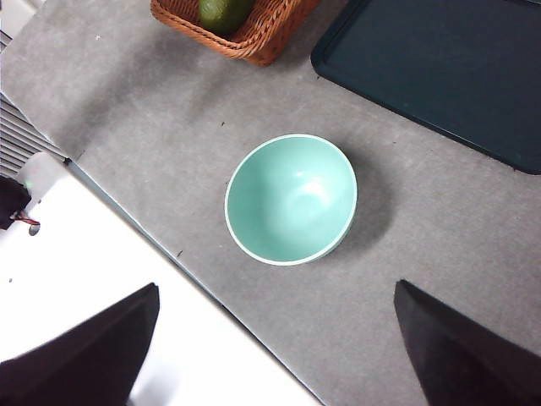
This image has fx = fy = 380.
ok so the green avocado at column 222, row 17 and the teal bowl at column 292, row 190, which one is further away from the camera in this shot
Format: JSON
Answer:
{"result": "green avocado"}
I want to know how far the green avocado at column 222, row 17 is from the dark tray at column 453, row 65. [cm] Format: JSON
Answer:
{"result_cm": 26.5}
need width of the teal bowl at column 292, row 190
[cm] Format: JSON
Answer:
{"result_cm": 12.1}
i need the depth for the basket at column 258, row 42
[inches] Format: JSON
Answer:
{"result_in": 15.7}
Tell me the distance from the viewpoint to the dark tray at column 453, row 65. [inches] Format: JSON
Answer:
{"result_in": 14.8}
